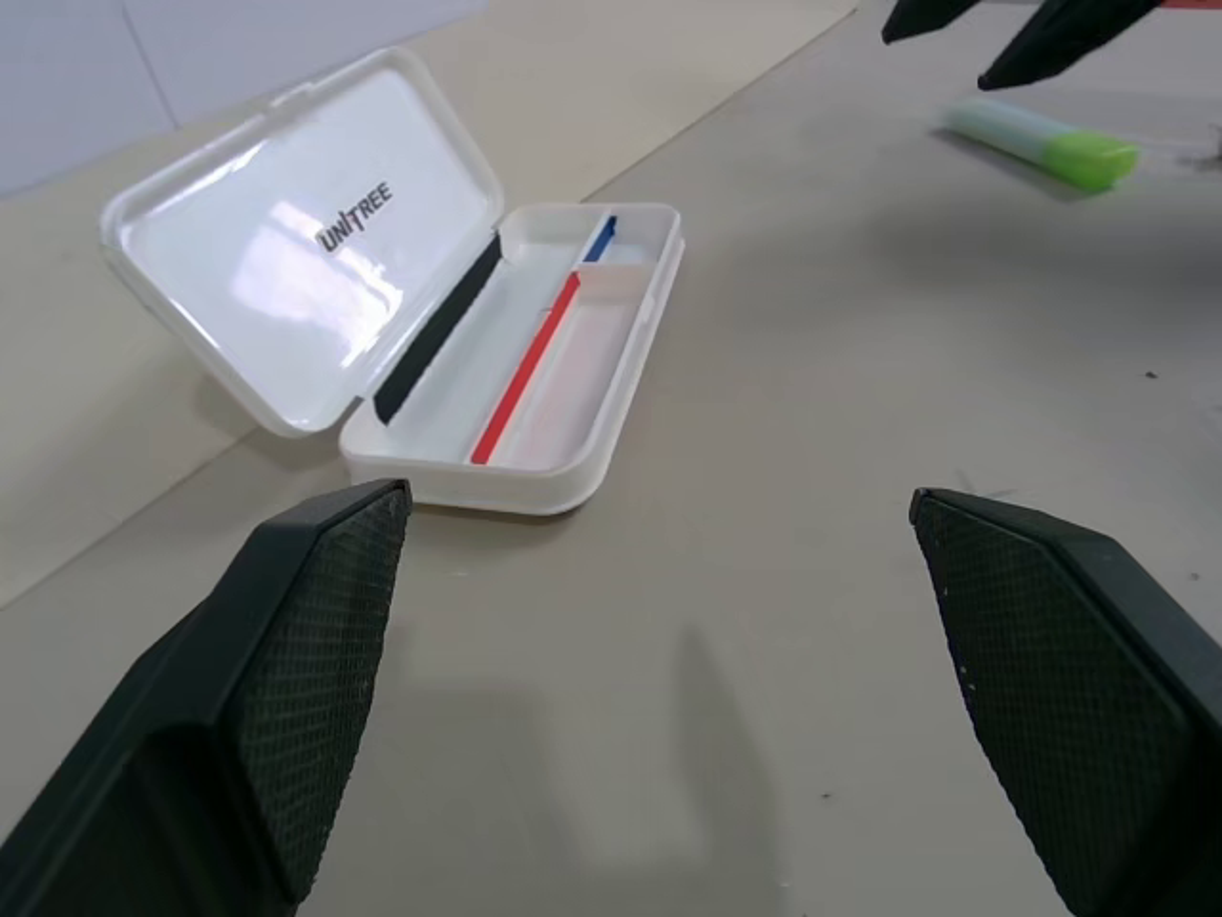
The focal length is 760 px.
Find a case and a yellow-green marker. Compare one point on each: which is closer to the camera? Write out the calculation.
Case: pixel (289, 249), depth ≈ 26.1 cm
Yellow-green marker: pixel (1047, 144), depth ≈ 39.2 cm
Compare the depths: 26.1 < 39.2
Closer: case
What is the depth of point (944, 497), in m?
0.099
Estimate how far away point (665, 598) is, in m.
0.206
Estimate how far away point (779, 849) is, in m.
0.152
